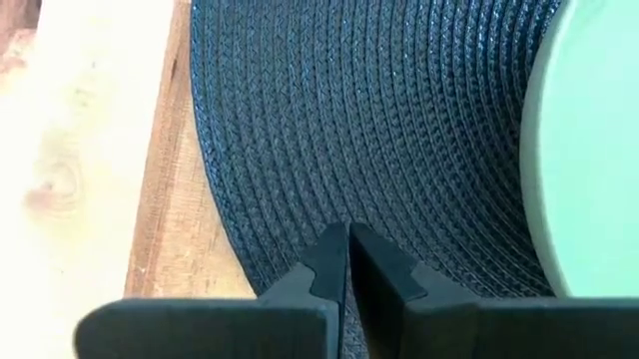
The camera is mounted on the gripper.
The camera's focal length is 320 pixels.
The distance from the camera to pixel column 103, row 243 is 11.8 cm.
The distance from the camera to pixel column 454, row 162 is 13.0 cm.
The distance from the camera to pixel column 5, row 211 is 11.5 cm.
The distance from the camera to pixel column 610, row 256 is 14.2 cm.
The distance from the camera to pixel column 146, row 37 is 12.1 cm.
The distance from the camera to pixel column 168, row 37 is 12.1 cm.
